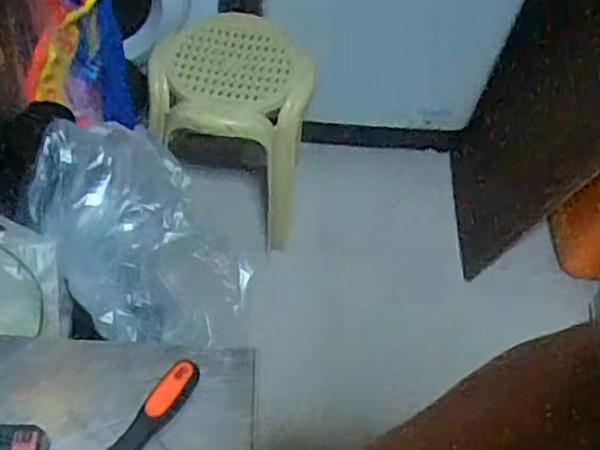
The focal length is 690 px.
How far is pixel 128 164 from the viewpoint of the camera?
833 millimetres

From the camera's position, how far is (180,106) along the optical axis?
1202 millimetres

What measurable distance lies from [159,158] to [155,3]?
0.609 m

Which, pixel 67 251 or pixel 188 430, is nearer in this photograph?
pixel 188 430

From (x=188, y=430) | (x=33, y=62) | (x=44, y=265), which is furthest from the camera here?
(x=33, y=62)

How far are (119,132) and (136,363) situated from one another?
0.337 meters

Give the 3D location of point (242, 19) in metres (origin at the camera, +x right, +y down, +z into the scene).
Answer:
(-0.107, -0.381, 1.281)

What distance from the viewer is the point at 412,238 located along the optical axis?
1.713 metres

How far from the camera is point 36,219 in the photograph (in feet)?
2.587

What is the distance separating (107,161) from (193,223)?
0.551 ft

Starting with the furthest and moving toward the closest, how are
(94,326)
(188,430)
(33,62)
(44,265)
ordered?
(33,62), (94,326), (44,265), (188,430)

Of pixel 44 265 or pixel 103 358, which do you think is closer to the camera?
pixel 103 358

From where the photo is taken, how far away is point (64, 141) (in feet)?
2.543

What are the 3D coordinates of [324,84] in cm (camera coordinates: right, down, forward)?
(4.5, -26.1, 129.1)

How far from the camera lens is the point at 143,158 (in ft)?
2.928

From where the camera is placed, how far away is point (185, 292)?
860 millimetres

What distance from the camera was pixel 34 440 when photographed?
53.5 centimetres

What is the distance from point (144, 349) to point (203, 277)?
0.238 metres

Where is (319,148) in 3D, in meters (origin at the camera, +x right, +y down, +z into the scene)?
(0.045, -0.179, 1.614)

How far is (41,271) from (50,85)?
0.351 metres

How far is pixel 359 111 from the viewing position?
146.9cm

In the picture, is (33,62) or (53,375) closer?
(53,375)

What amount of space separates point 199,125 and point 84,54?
0.305m
